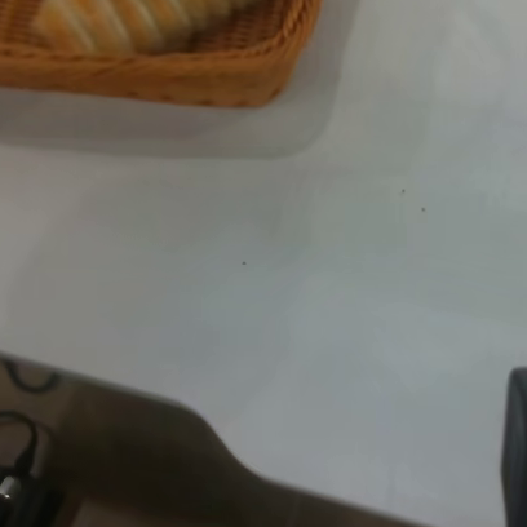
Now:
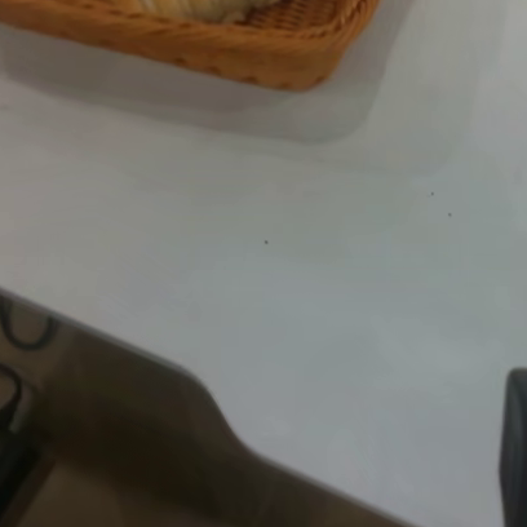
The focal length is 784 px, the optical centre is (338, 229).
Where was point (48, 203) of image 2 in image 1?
[21, 255]
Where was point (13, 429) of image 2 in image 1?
[34, 474]
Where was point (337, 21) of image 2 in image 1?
[281, 34]
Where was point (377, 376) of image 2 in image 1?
[372, 382]
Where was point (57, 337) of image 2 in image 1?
[63, 378]
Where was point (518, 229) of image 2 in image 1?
[493, 214]
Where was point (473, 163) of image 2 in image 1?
[439, 154]
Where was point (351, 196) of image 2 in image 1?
[323, 205]
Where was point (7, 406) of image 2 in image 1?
[25, 452]
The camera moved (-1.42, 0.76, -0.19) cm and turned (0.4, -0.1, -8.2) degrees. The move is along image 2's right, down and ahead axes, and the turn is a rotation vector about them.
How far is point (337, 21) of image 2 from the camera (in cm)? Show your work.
Match in image 1: (281, 34)
Lens distortion: small
Corrected for the turn = (281, 34) rotated by (-0.4, 0.1, 8.2) degrees = (310, 34)
Shift in x = 310 - 337 = -27 px
Pixels from centre = 310 - 338 = -28 px
Depth = (focal length × move right - pixels from centre × move ahead) / shift = (784 × (-1.42) - (-28) × (-0.19)) / (-27) = (-1113.28 - 5.32) / (-27) = -1118.6 / (-27) = 41.4 cm
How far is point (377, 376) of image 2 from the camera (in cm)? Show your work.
Match in image 1: (372, 382)
Lens distortion: small
Corrected for the turn = (372, 382) rotated by (-0.4, 0.1, 8.2) degrees = (351, 391)
Shift in x = 351 - 377 = -26 px
Pixels from centre = 351 - 338 = 13 px
Depth = (focal length × move right - pixels from centre × move ahead) / shift = (784 × (-1.42) - 13 × (-0.19)) / (-26) = (-1113.28 - (-2.47)) / (-26) = -1110.81 / (-26) = 42.7 cm
